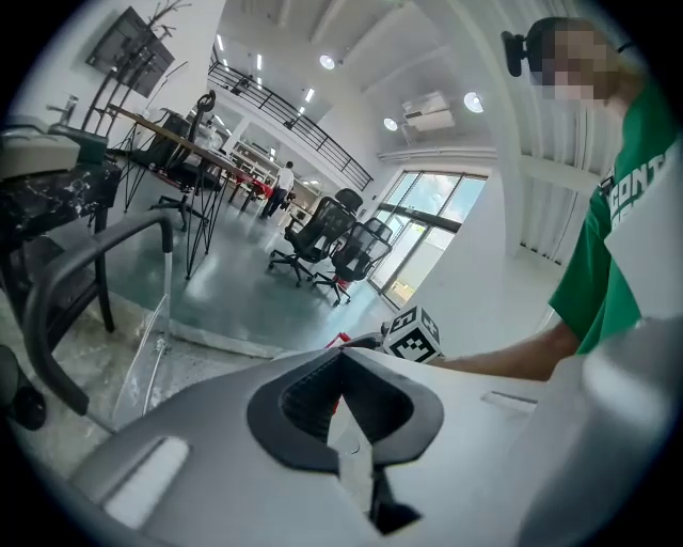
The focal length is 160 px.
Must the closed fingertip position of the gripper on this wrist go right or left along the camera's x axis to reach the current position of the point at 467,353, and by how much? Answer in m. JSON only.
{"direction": "right", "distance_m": 2.191}

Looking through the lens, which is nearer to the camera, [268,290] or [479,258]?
[268,290]

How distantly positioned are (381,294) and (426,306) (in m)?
1.471

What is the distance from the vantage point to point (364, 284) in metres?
4.342

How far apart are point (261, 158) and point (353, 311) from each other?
5967 mm

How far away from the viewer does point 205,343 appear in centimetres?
67.2

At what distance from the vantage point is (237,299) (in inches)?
39.59

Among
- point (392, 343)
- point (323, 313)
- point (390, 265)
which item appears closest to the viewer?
point (392, 343)

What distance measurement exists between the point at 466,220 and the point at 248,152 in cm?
687.3

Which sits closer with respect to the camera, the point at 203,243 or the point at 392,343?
the point at 392,343

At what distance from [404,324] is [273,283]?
1.489m

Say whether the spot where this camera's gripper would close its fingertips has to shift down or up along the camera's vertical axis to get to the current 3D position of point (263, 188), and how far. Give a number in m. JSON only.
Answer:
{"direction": "up", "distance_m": 1.790}

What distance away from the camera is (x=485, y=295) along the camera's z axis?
2318 mm

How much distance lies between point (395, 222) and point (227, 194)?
506.2 centimetres

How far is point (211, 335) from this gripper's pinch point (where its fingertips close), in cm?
92.3

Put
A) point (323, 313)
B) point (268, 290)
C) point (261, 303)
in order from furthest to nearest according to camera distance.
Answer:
point (323, 313) → point (268, 290) → point (261, 303)

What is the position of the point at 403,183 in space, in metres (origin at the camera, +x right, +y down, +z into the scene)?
(2.464, -3.419, 5.560)

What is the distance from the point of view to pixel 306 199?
646.6cm

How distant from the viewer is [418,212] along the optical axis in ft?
14.700

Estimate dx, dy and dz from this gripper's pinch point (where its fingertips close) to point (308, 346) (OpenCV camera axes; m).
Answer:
(-0.232, 0.486, 0.971)

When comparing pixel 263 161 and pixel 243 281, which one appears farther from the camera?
pixel 263 161

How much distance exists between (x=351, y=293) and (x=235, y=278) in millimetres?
2058

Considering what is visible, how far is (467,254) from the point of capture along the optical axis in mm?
2799

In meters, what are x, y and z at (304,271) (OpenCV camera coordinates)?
(-0.473, 0.007, 2.112)

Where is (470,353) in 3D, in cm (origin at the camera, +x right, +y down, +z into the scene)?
(222.4, 140.3, 214.9)

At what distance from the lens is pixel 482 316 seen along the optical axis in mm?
2224

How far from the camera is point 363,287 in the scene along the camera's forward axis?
154.90 inches
